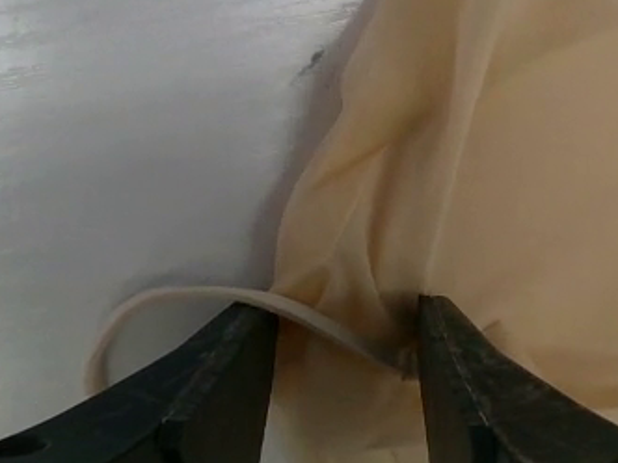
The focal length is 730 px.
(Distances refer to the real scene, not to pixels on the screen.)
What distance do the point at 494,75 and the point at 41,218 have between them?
8.6 cm

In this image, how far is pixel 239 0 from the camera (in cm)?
12.9

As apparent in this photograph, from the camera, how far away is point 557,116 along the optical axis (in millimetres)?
139

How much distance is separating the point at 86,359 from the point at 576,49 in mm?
111

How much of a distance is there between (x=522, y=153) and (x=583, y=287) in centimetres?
3.2

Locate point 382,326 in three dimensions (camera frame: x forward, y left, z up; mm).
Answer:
(146, -15, -19)

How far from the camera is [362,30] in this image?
0.136 m

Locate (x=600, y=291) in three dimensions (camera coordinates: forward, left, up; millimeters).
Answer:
(148, -61, -13)

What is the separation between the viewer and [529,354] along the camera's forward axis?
149 mm

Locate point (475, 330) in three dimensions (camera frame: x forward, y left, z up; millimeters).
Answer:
(116, -27, -16)

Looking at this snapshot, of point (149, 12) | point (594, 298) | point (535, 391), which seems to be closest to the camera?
point (535, 391)

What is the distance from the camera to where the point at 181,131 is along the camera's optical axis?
13.4 centimetres

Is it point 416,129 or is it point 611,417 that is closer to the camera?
point 416,129

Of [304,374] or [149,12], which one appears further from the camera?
[304,374]

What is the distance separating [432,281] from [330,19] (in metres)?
0.054

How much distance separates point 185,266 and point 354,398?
0.149 feet

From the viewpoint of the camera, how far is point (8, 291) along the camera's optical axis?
0.441 feet

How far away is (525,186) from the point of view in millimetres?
142

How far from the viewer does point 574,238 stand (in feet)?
0.476

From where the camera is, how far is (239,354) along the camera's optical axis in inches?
4.42

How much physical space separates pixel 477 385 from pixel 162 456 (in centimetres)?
4.0

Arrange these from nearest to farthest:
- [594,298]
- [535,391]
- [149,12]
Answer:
[535,391] < [149,12] < [594,298]
